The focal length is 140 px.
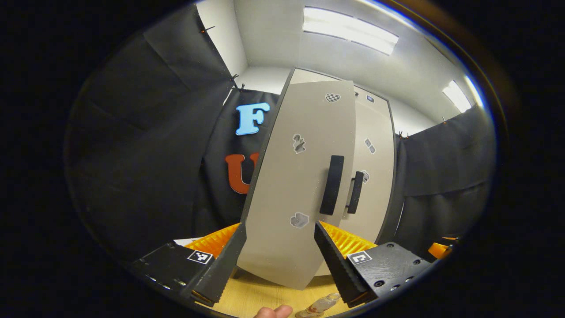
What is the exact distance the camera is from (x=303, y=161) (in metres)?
0.349

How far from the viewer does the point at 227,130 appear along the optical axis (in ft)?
3.427

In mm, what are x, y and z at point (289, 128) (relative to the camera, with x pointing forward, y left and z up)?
(395, -12, 106)

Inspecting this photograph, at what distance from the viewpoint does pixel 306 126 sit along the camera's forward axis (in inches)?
14.88

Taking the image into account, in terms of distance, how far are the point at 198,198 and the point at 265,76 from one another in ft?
7.842

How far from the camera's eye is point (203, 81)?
694 mm

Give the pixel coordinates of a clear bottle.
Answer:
[320, 304]

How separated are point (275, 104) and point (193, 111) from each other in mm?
716

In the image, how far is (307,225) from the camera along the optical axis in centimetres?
30.1

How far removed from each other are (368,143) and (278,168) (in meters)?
0.329

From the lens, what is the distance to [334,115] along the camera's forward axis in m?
0.354

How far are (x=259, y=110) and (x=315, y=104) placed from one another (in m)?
0.852

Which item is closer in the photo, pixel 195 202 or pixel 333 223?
pixel 333 223

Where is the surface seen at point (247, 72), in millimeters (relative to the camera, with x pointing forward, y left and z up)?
(2100, 711, 1896)

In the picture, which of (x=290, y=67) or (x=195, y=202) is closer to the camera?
(x=195, y=202)

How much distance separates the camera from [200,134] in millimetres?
840

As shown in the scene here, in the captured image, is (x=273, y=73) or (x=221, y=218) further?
(x=273, y=73)

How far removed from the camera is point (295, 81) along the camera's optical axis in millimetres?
500
